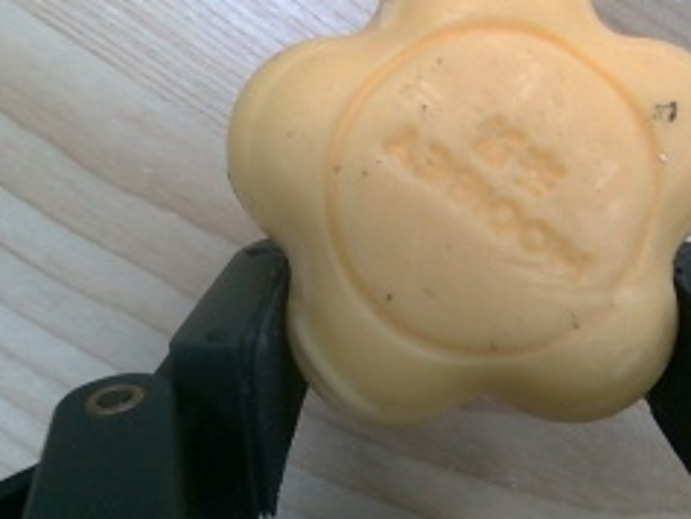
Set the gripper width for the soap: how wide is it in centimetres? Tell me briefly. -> The soap measures 5.8cm across.
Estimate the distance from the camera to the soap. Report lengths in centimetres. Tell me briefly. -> The distance between the lens and the soap is 6.6cm.
